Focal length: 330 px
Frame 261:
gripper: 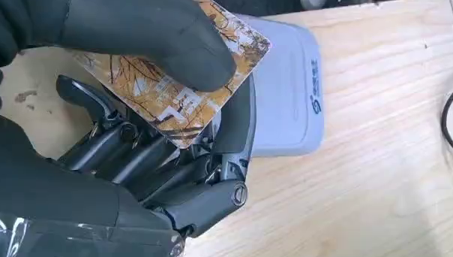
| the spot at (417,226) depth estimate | 29 centimeters |
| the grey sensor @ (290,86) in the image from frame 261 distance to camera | 20 centimeters |
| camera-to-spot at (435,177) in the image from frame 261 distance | 31 centimeters |
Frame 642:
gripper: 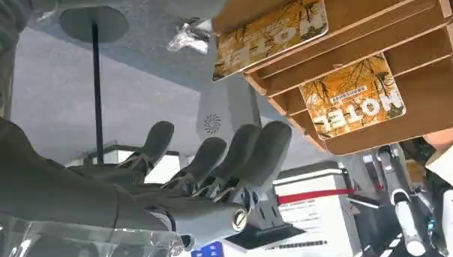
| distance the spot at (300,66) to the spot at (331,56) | 2 centimeters |
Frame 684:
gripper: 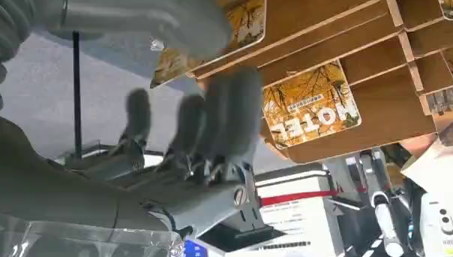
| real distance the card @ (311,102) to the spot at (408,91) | 7 centimeters |
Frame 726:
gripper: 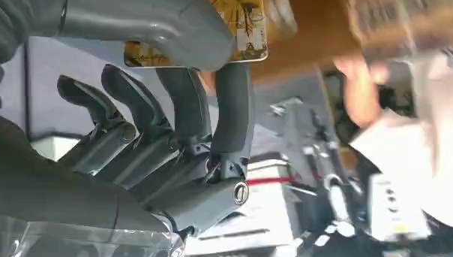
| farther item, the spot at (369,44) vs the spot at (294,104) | the spot at (294,104) |
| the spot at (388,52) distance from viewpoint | 20 centimeters |
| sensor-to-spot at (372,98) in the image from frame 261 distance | 28 centimeters |
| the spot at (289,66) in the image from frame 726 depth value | 22 centimeters |
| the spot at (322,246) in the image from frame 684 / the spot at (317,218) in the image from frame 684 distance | 50 centimeters |
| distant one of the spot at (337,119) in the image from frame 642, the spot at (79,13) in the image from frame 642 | the spot at (79,13) in the image from frame 642 |
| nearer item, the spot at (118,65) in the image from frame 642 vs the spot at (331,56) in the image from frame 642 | the spot at (331,56) in the image from frame 642 |
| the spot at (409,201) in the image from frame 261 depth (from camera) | 29 centimeters |
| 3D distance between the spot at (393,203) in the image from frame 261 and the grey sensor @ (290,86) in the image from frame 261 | 16 centimeters |
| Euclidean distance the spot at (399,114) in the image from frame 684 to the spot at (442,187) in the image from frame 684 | 64 centimeters |
